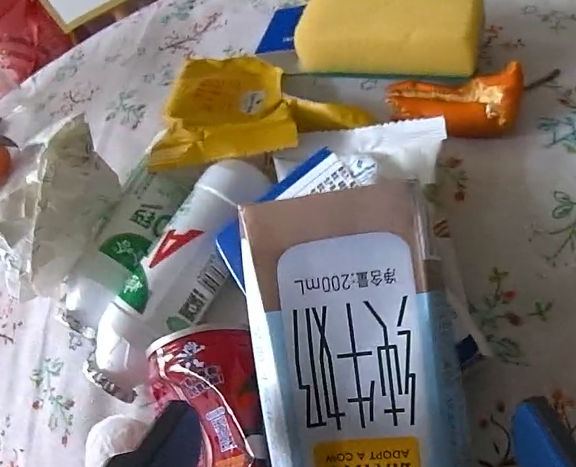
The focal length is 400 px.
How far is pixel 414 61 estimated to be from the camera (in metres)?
0.199

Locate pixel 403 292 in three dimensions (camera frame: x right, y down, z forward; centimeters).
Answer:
(2.7, 1.4, 10.3)

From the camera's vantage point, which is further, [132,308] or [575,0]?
[575,0]

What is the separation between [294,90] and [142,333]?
14.4 cm

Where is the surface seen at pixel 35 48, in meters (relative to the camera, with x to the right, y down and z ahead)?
(-0.587, -0.424, 0.855)

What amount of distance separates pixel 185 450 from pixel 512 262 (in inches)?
5.70

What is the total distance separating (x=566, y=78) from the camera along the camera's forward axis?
20.8 centimetres

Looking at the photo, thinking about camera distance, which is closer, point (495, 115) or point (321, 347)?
point (321, 347)

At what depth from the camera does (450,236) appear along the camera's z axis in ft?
0.601

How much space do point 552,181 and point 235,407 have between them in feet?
0.549

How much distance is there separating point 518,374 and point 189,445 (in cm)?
12.0

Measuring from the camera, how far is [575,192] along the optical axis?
0.573 ft

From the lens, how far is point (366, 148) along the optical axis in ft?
0.613

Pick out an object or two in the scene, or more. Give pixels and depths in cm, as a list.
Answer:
- red can (214,451): 12.7 cm
- blue milk carton (358,386): 10.4 cm

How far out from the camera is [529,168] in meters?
0.191

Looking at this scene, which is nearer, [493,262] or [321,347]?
[321,347]

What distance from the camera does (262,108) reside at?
21.9cm

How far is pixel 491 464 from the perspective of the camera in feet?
0.438
